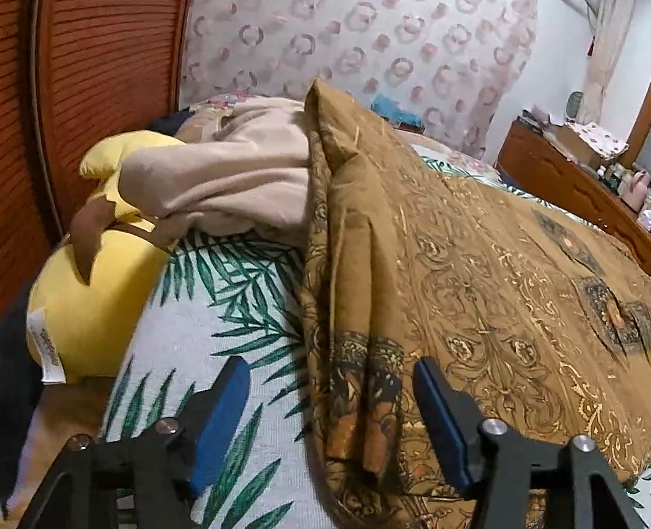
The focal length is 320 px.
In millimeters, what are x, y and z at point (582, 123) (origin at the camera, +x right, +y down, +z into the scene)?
(1707, -979, 1502)

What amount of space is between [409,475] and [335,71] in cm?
210.3

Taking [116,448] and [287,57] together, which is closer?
[116,448]

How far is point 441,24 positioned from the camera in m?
1.516

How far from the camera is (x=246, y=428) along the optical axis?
115mm

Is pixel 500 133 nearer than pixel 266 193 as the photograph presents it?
No

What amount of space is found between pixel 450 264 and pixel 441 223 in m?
0.043

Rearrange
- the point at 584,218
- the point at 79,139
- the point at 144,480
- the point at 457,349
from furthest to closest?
1. the point at 584,218
2. the point at 79,139
3. the point at 457,349
4. the point at 144,480

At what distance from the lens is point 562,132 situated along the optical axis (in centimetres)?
147.7

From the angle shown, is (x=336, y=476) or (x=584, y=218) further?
(x=584, y=218)

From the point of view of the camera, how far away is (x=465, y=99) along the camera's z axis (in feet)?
5.959

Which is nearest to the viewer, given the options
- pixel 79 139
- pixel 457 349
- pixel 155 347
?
pixel 155 347

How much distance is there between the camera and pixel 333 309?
0.138 metres

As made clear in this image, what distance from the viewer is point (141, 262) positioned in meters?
0.274

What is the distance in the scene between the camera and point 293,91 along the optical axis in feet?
6.049

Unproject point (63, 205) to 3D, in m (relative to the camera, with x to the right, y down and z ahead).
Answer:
(-0.574, -0.140, 0.531)

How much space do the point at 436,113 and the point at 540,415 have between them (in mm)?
2175

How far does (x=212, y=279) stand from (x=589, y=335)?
276mm

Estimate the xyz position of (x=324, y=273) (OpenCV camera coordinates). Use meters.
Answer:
(-0.001, 0.004, 0.154)

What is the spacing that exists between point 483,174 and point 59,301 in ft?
4.924

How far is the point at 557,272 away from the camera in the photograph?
24.9 cm

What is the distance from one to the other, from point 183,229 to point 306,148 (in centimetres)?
9.6

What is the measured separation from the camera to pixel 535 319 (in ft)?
0.618
